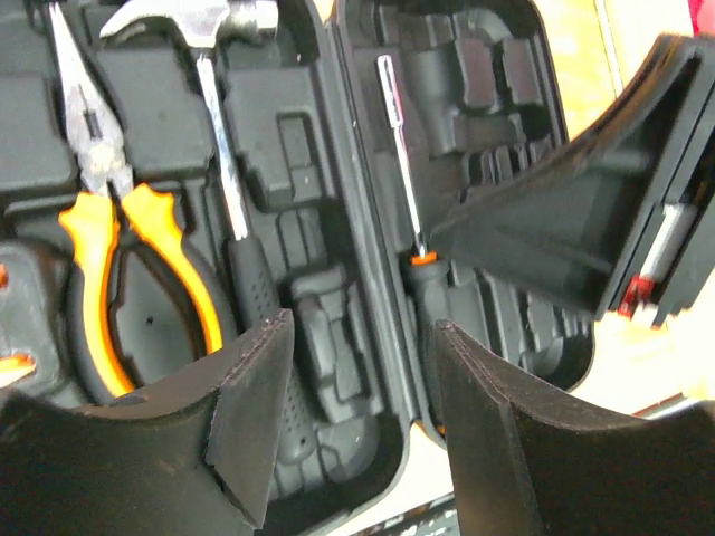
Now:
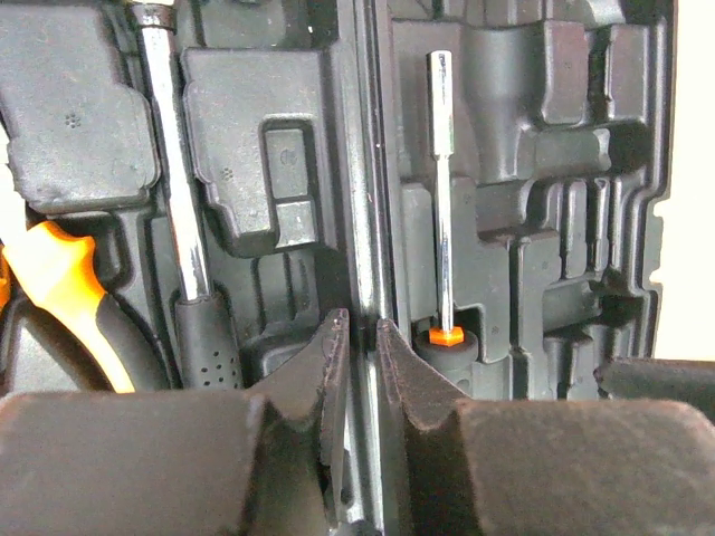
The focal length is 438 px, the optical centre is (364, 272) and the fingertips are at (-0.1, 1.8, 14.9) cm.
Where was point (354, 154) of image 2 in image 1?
[339, 130]
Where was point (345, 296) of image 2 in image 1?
[346, 231]
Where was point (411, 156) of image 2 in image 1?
[378, 137]
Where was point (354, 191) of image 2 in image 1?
[343, 154]
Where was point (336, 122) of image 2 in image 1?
[325, 110]
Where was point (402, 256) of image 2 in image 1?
[382, 201]
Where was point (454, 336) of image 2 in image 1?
[428, 257]
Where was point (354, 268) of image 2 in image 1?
[350, 209]
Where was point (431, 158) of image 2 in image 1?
[389, 130]
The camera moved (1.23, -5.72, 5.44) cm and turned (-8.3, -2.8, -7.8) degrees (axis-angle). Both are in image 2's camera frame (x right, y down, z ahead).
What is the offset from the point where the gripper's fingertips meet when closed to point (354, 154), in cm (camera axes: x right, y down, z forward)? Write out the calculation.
Same point in image 1: (339, 130)
Lens distortion: small
Without the rotation = (339, 130) rotated by (8.3, 2.8, 7.8) degrees = (385, 55)
Disparity in y = 55 - 154 = -99 px
Pixels from centre = 55 - 272 = -217 px
Depth = (focal length * move down - pixels from centre * move ahead) / disparity = (438 * (-5.72) - (-217) * 5.44) / (-99) = (-2505.36 - (-1180.48)) / (-99) = -1324.88 / (-99) = 13.4 cm
Right of the camera = (x - centre x) * depth / focal length = (354 - 364) * 13.4 / 438 = -0.3 cm
Down from the camera = (y - centre y) * depth / focal length = (154 - 272) * 13.4 / 438 = -3.6 cm
From the fingertips = (right, down, depth) - fingertips = (-0.3, -3.6, 13.4) - (-0.1, 1.8, 14.9) = (-0.2, -5.4, -1.5) cm
Would closing now pinch that exact spot? no
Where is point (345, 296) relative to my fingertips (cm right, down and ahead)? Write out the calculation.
Same point in image 1: (346, 231)
Lens distortion: small
Without the rotation = (346, 231) rotated by (8.3, 2.8, 7.8) degrees = (377, 165)
Disparity in y = 165 - 296 = -131 px
Pixels from centre = 165 - 272 = -107 px
Depth = (focal length * move down - pixels from centre * move ahead) / disparity = (438 * (-5.72) - (-107) * 5.44) / (-131) = (-2505.36 - (-582.08)) / (-131) = -1923.28 / (-131) = 14.7 cm
Right of the camera = (x - centre x) * depth / focal length = (345 - 364) * 14.7 / 438 = -0.6 cm
Down from the camera = (y - centre y) * depth / focal length = (296 - 272) * 14.7 / 438 = 0.8 cm
From the fingertips = (right, down, depth) - fingertips = (-0.6, 0.8, 14.7) - (-0.1, 1.8, 14.9) = (-0.5, -1.0, -0.2) cm
Would closing now pinch that exact spot? maybe
